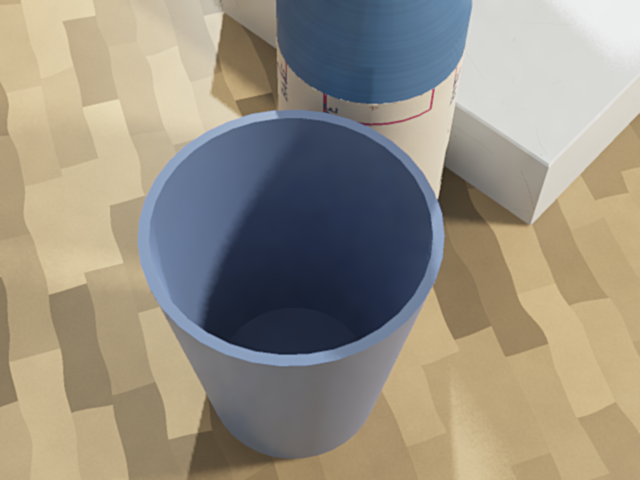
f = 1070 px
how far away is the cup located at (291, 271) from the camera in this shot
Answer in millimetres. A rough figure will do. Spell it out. Three hundred sixty-two millimetres.
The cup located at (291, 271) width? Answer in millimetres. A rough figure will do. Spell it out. Eighty millimetres.
